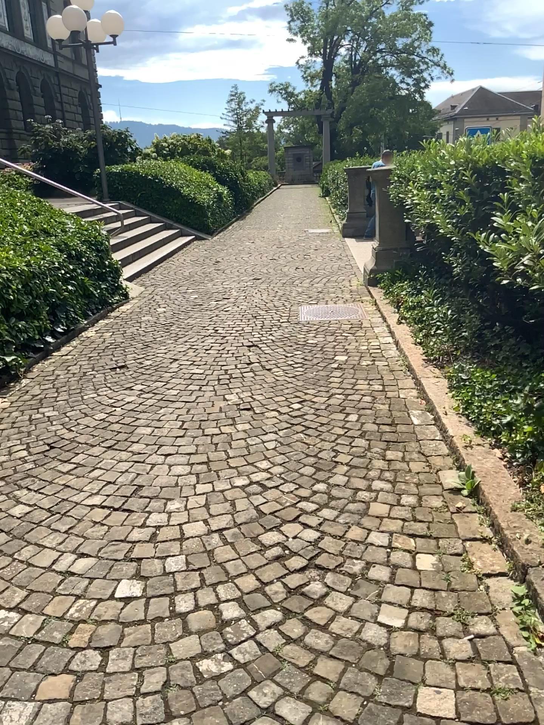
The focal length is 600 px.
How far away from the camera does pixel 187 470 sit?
303cm

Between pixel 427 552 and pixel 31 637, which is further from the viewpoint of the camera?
pixel 427 552

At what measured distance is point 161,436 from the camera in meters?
3.44

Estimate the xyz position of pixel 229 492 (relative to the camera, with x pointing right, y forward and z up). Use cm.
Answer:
(-19, 280, -64)

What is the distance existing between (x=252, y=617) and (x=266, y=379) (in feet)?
7.81

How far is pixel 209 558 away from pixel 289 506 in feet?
1.58

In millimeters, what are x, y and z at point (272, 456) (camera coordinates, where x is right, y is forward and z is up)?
(6, 3154, -531)

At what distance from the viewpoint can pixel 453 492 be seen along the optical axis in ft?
8.84

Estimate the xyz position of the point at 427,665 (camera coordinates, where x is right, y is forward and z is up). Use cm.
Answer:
(46, 177, -92)

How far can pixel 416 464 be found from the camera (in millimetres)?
2986

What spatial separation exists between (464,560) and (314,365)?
241 cm

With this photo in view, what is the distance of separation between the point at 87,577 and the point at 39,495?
752mm

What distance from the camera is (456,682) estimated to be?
5.59ft

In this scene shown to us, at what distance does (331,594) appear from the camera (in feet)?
6.86

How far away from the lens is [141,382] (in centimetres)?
442

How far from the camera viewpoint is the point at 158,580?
2195 mm

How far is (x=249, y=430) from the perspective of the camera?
136 inches

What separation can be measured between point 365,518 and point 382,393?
4.83ft

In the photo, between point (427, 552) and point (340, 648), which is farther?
point (427, 552)

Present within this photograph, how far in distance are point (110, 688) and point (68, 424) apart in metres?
2.18
